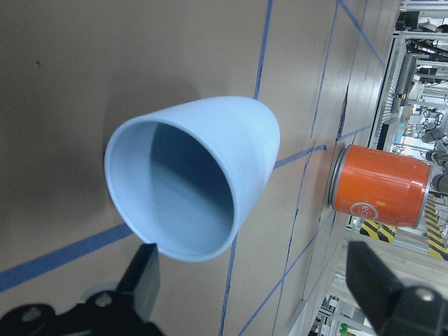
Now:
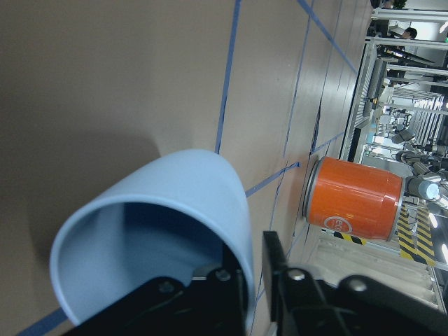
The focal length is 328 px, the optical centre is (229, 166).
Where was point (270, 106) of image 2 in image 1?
[300, 83]
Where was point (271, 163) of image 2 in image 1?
[299, 140]
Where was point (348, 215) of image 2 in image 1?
[375, 202]
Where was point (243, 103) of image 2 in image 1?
[275, 75]
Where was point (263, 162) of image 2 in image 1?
[292, 137]
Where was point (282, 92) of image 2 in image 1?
[311, 71]
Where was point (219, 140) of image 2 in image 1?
hidden
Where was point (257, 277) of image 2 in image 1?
[285, 252]
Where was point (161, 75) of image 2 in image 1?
[210, 36]
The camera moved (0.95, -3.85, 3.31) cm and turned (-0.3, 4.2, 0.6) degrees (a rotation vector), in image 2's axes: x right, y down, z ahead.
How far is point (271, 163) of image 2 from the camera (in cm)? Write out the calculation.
In image 1: (299, 140)
Lens distortion: small
Corrected for the turn = (299, 140) rotated by (0.3, -4.2, -0.6) degrees = (274, 138)
Parallax in y = 138 - 163 = -25 px
Pixels from centre = 138 - 166 = -28 px
Depth = (focal length * move down - pixels from centre * move ahead) / parallax = (328 * (-3.85) - (-28) * 3.31) / (-25) = (-1262.8 - (-92.68)) / (-25) = -1170.12 / (-25) = 46.8 cm
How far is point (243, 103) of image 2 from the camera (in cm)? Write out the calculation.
In image 1: (275, 75)
Lens distortion: small
Corrected for the turn = (275, 75) rotated by (0.3, -4.2, -0.6) degrees = (250, 73)
Parallax in y = 73 - 103 = -30 px
Pixels from centre = 73 - 166 = -93 px
Depth = (focal length * move down - pixels from centre * move ahead) / parallax = (328 * (-3.85) - (-93) * 3.31) / (-30) = (-1262.8 - (-307.83)) / (-30) = -954.97 / (-30) = 31.8 cm
